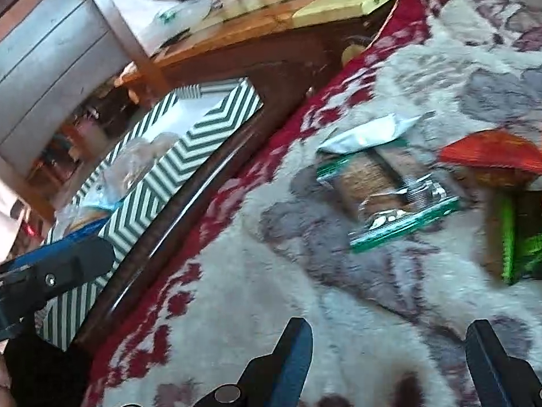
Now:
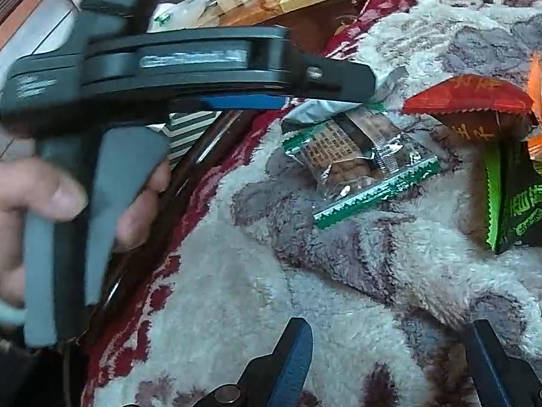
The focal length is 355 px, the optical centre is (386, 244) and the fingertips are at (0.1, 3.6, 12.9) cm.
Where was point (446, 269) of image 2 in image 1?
[468, 296]
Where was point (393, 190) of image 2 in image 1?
[420, 223]
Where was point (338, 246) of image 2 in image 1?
[373, 270]
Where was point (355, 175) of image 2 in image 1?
[388, 208]
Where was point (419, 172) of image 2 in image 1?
[442, 209]
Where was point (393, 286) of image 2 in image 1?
[421, 307]
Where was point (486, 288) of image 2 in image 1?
[501, 312]
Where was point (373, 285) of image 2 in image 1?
[403, 305]
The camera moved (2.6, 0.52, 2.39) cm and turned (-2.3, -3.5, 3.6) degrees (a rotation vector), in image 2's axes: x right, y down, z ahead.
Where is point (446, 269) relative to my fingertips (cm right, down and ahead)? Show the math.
Same point in image 1: (468, 296)
Lens distortion: small
Corrected for the turn = (468, 296) rotated by (2.3, 3.5, -3.6) degrees = (493, 276)
Shift in x = 493 - 446 = 47 px
Pixels from centre = 493 - 386 = 107 px
Depth = (focal length × move right - pixels from centre × move ahead) / shift = (355 × 2.6 - 107 × 2.39) / 47 = (923 - 255.73) / 47 = 667.27 / 47 = 14.2 cm
Right of the camera = (x - centre x) × depth / focal length = (446 - 386) × 14.2 / 355 = 2.4 cm
Down from the camera = (y - centre y) × depth / focal length = (269 - 244) × 14.2 / 355 = 1.0 cm
From the fingertips = (right, down, depth) - fingertips = (2.4, 1.0, 14.2) - (0.1, 3.6, 12.9) = (2.3, -2.6, 1.3) cm
Between the fingers? no
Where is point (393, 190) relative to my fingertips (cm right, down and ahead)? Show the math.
Same point in image 1: (420, 223)
Lens distortion: small
Corrected for the turn = (420, 223) rotated by (2.3, 3.5, -3.6) degrees = (440, 206)
Shift in x = 440 - 393 = 47 px
Pixels from centre = 440 - 386 = 54 px
Depth = (focal length × move right - pixels from centre × move ahead) / shift = (355 × 2.6 - 54 × 2.39) / 47 = (923 - 129.06) / 47 = 793.94 / 47 = 16.9 cm
Right of the camera = (x - centre x) × depth / focal length = (393 - 386) × 16.9 / 355 = 0.3 cm
Down from the camera = (y - centre y) × depth / focal length = (190 - 244) × 16.9 / 355 = -2.6 cm
From the fingertips = (right, down, depth) - fingertips = (0.3, -2.6, 16.9) - (0.1, 3.6, 12.9) = (0.2, -6.2, 4.0) cm
Between the fingers? no
